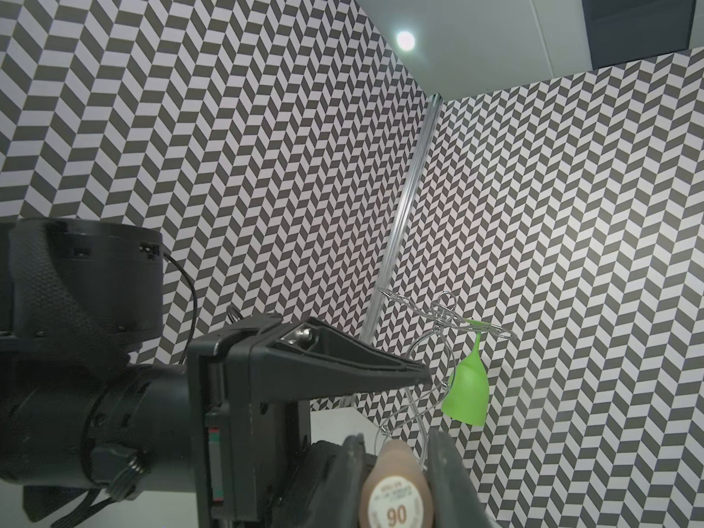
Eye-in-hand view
| camera-to-point 515,254 distance | 62.0 centimetres. |
| estimated depth of point 322,243 | 73.1 centimetres. |
| far object point 445,471 vs point 58,25 | Point 58,25. |
| camera depth of point 239,124 | 57.0 centimetres. |
| depth to point 632,296 | 46.6 centimetres. |
| point 48,145 depth from viewpoint | 43.7 centimetres. |
